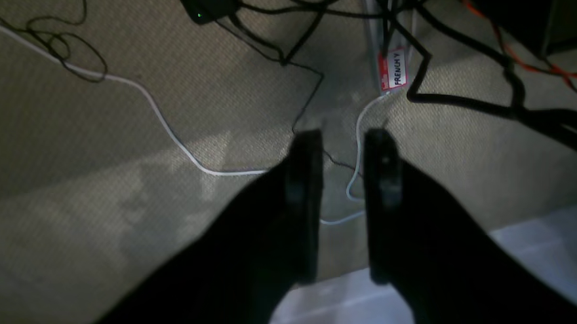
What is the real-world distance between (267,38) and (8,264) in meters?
0.607

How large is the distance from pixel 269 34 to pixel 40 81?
0.269 metres

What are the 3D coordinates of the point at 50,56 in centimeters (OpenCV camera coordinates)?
(-25.8, -11.5, 44.7)

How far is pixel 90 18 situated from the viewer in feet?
1.392

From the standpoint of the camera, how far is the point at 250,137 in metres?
0.521

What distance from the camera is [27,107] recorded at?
19.14 inches

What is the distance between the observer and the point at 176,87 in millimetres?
474

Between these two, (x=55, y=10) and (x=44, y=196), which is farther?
(x=44, y=196)

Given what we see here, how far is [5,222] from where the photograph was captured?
0.614 m

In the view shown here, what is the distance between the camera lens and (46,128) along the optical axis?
0.505 m

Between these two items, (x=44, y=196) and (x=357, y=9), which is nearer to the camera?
(x=357, y=9)

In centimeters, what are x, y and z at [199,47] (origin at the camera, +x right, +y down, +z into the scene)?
(-9.9, -13.2, 44.3)

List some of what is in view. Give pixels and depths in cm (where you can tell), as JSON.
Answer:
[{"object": "beige carpet", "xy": [53, 139], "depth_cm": 51.5}, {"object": "orange cable", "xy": [568, 75]}, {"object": "small red-and-white label", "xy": [393, 68], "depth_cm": 45.4}, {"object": "white cable", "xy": [159, 116]}]

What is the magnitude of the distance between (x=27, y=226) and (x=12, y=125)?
0.199 metres

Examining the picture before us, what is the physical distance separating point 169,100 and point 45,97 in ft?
0.450

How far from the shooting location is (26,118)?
0.495m

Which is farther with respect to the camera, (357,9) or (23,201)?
(23,201)

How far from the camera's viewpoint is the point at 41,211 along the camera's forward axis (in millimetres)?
600
